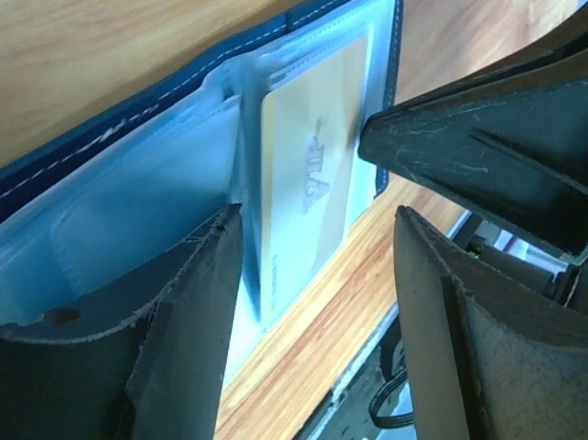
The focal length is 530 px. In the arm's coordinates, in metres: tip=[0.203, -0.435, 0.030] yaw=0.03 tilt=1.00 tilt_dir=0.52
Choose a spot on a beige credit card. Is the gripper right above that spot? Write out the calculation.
Beige credit card: at (312, 107)
Going straight down, the gripper lands at: (279, 198)
Gap right in the picture ~ 0.015 m
Gap up in the picture ~ 0.025 m
Picture right, in the arm's axes = (cos(yaw), sin(yaw)) = (cos(0.03), sin(0.03)) = (1.000, 0.030)
Picture up, in the arm's axes = (-sin(yaw), cos(yaw)) = (-0.030, 1.000)
Move = gap right * picture right + gap up * picture up = 0.015 * (1.000, 0.030) + 0.025 * (-0.030, 1.000) = (0.014, 0.025) m
Target = tip + move = (0.203, -0.435) + (0.014, 0.025) = (0.217, -0.410) m
Distance to move = sqrt(0.014**2 + 0.025**2) = 0.029 m
Lined up (within 0.02 m)? 0.029 >= 0.02, so no
